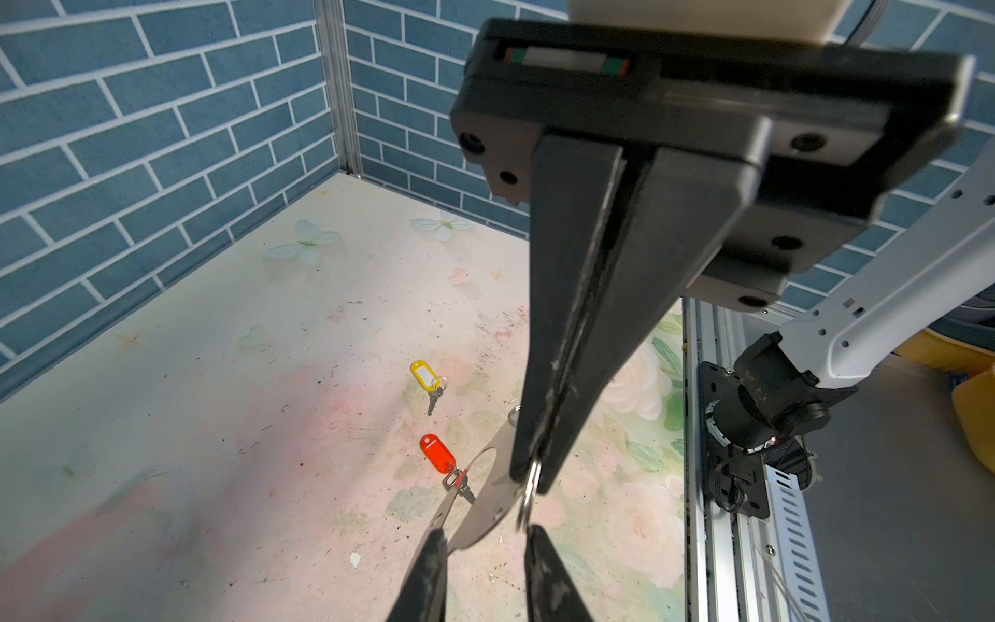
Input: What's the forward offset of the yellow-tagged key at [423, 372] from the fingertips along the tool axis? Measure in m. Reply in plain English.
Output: In the pointing direction, the distance still to close between the jaws and the yellow-tagged key at [423, 372] is 0.327 m.
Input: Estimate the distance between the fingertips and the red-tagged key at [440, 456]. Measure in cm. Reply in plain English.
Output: Distance from the claw tips to the red-tagged key at [440, 456] is estimated at 30.5 cm.
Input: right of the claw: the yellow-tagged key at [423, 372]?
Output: no
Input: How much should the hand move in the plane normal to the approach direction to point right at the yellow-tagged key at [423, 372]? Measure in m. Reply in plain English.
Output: The alignment correction needed for the yellow-tagged key at [423, 372] in the tool frame is 0.074 m left and 0.151 m down.
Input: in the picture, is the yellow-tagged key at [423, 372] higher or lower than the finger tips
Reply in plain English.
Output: In the picture, the yellow-tagged key at [423, 372] appears higher than the finger tips.
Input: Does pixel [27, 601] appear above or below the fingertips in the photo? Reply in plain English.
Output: Pixel [27, 601] appears below the fingertips in the photo.
